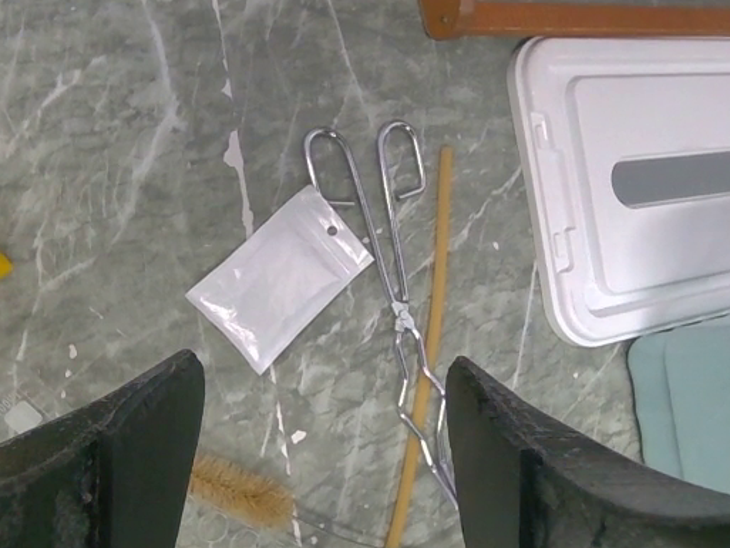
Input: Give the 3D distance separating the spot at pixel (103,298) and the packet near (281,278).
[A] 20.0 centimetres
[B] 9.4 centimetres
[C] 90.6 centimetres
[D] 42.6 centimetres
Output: [B] 9.4 centimetres
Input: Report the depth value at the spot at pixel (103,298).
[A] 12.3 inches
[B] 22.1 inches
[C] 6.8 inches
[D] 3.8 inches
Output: [A] 12.3 inches
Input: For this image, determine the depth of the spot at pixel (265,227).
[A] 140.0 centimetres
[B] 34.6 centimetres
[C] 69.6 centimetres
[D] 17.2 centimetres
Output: [B] 34.6 centimetres
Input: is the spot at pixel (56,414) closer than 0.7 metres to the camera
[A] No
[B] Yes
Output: [B] Yes
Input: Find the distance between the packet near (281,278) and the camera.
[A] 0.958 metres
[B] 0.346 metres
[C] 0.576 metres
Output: [B] 0.346 metres
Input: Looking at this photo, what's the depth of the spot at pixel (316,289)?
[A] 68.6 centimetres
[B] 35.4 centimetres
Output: [B] 35.4 centimetres
